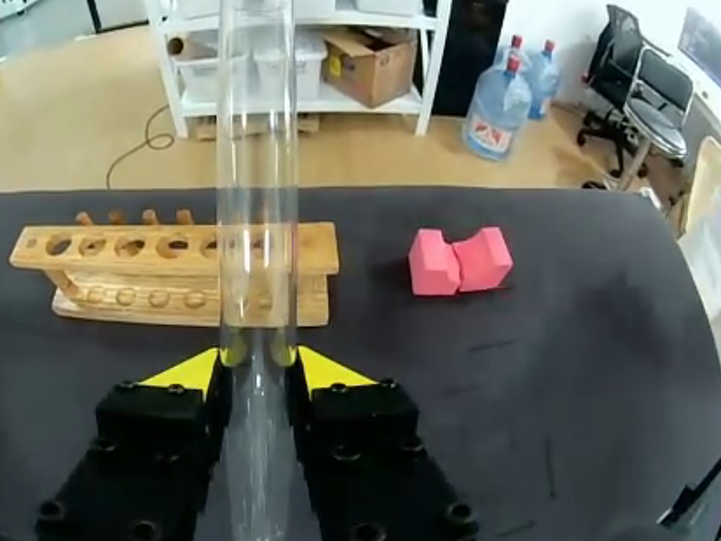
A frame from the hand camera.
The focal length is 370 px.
Question: Estimate the camera's range to the test tube @ column 259, row 161. Reply in plain English.
Answer: The depth is 92 millimeters.

Question: Tell me how far into the scene pixel column 128, row 6 sits, measured from the camera. Reply in plain English.
Answer: I'd estimate 2222 millimeters.

Question: How much distance separates the camera from pixel column 302, row 107? Reply in plain English.
Answer: Its depth is about 1457 millimeters.

Question: What is the direct line distance between pixel column 302, row 107 and the test tube @ column 259, row 161? Reply in plain English.
Answer: Approximately 1533 millimeters.

Question: Please determine how far apart pixel column 128, row 6 and pixel column 334, row 14 are. Reply in plain English.
Answer: Approximately 2704 millimeters.

Question: If I'm looking through this camera, how far away is pixel column 334, row 14? Reply in plain English.
Answer: 1114 millimeters or so.

Question: Is the camera closer to pixel column 123, row 98 than to pixel column 161, row 384? Answer yes or no.
Answer: No

Question: What is the depth value of pixel column 175, row 60? Reply in plain English.
Answer: The camera is 1155 millimeters from pixel column 175, row 60.

